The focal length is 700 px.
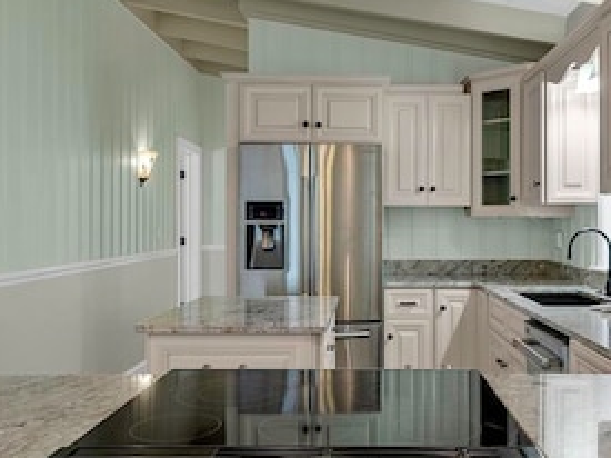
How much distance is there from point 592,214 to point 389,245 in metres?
1.58

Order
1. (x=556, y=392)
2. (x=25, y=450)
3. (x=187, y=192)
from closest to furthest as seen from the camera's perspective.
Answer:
(x=25, y=450) < (x=556, y=392) < (x=187, y=192)

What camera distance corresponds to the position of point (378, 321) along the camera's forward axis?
462 cm

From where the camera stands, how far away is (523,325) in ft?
10.7

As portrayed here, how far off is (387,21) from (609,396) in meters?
4.06

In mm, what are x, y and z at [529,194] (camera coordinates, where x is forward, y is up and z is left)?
(4397, 224, -1454)

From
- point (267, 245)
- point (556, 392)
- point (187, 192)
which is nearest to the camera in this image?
point (556, 392)

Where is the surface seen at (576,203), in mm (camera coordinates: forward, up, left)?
(4104, 156, -1646)

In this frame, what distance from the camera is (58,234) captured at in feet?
14.0

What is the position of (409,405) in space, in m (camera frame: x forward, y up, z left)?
(1.42, -0.36, -0.22)

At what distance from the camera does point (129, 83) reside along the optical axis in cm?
558

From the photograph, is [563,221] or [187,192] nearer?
[563,221]

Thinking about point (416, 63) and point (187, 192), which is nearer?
point (416, 63)

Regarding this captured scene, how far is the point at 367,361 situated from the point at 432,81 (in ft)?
7.22

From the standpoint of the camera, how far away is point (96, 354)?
476 centimetres

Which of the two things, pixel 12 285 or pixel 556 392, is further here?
pixel 12 285

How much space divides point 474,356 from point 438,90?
189cm

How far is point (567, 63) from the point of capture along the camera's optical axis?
3.74 m

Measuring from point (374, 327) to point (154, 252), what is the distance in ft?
7.79

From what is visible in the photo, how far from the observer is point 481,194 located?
16.0ft

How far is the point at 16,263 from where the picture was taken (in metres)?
3.75

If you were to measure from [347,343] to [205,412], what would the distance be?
3233 mm

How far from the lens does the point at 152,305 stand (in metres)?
6.04
